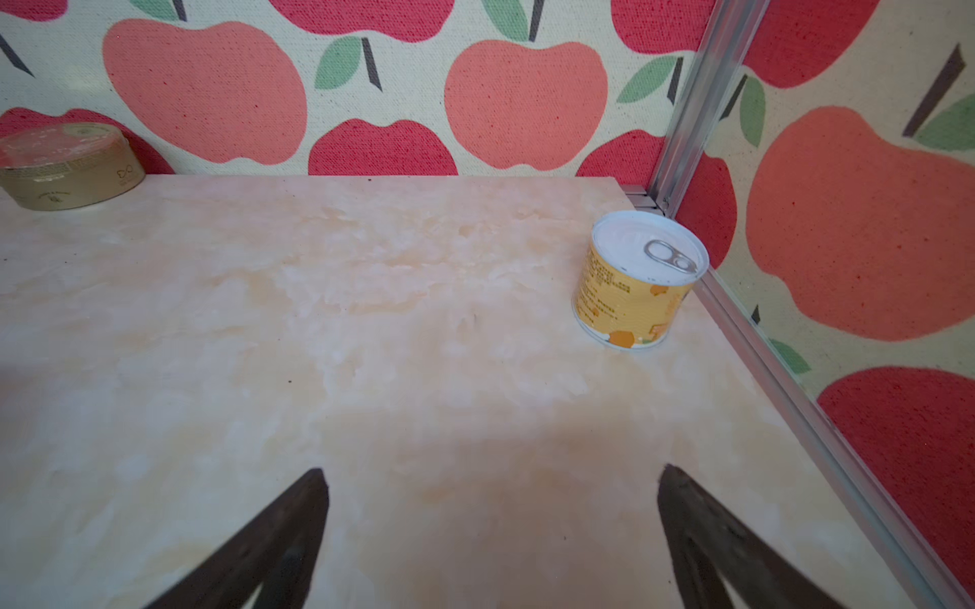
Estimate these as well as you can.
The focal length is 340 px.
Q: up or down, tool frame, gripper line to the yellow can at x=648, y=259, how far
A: Up by 7 millimeters.
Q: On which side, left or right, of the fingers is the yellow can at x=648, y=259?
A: Right.
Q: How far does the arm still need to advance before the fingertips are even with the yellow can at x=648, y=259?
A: 149 millimeters.
